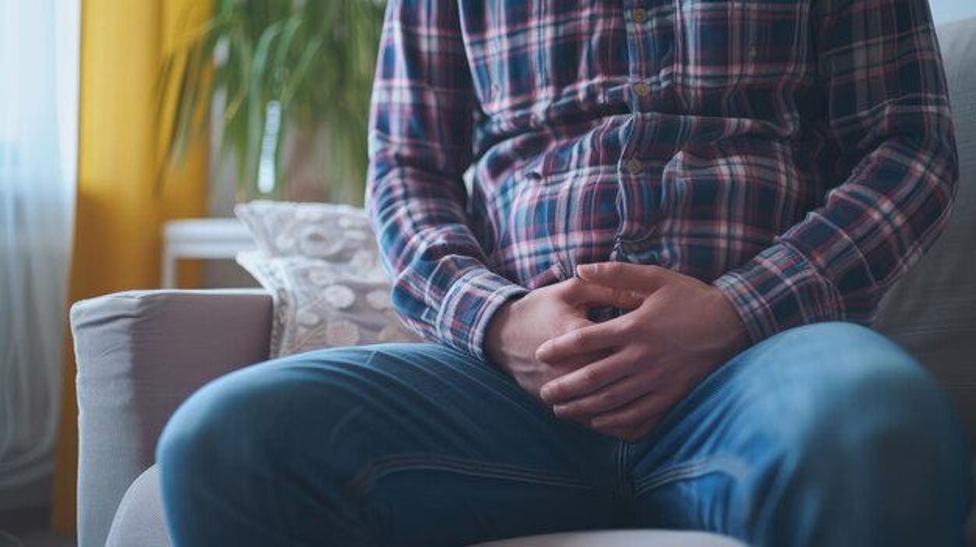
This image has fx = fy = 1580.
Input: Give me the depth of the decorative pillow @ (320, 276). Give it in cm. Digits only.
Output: 239.8
